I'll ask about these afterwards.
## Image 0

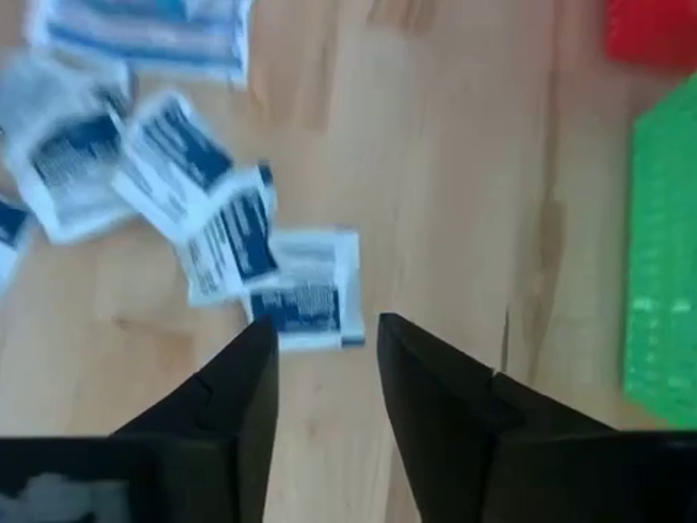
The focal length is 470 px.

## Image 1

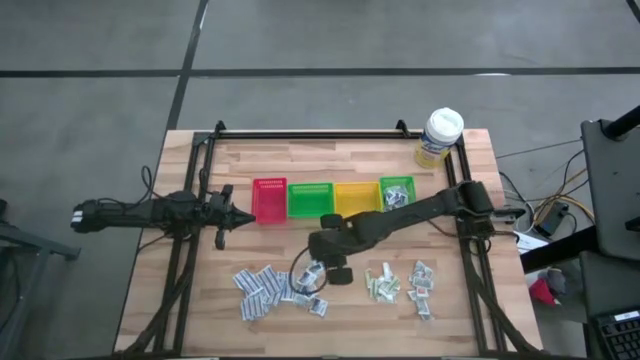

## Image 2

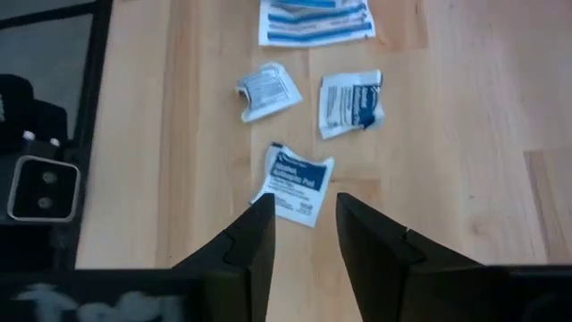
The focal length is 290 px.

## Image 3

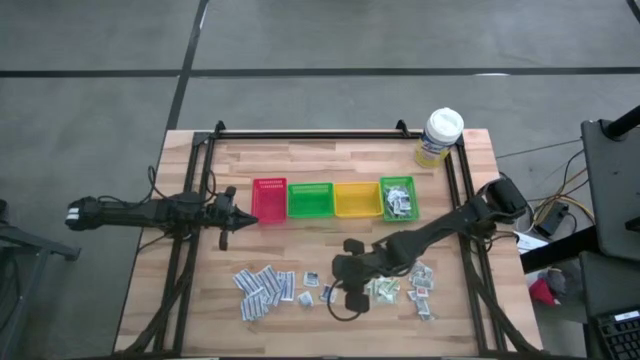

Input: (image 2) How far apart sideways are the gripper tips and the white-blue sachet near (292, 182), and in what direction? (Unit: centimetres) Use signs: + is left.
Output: 0.6
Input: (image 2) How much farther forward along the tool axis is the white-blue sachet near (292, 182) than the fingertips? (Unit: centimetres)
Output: 8.8
